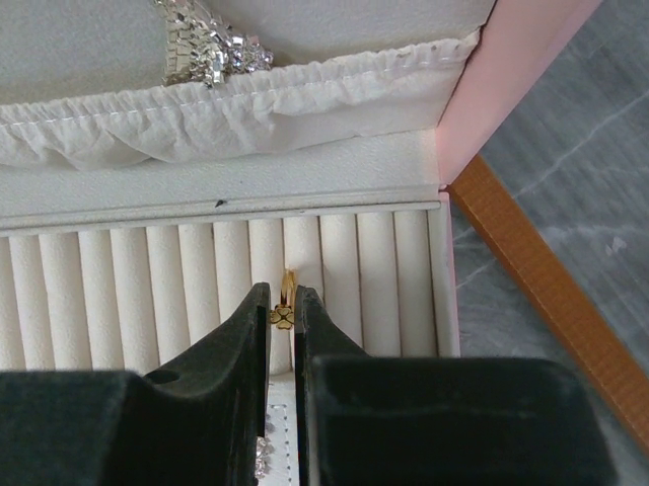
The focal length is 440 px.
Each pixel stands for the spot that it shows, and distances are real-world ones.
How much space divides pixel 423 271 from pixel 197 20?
0.112m

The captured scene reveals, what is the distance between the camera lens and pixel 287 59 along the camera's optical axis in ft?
0.330

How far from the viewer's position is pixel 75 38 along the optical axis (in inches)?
3.52

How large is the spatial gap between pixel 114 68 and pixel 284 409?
12.2cm

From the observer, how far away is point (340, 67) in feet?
0.328

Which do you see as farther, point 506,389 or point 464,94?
point 464,94

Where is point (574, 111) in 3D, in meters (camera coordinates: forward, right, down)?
(0.220, 0.122, -0.064)

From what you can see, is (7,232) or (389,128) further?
(7,232)

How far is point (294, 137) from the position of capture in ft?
0.421

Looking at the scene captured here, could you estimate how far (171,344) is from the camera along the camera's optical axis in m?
0.165

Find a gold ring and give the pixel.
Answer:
[289,281]

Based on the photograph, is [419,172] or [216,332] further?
[419,172]

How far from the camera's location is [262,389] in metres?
0.128

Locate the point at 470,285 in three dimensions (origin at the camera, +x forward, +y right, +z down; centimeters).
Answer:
(22.8, 7.4, 2.1)

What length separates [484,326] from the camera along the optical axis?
9.02 inches

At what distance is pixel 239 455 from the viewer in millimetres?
81

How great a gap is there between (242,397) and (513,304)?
18.0 cm

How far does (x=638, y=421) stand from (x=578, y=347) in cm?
4.4
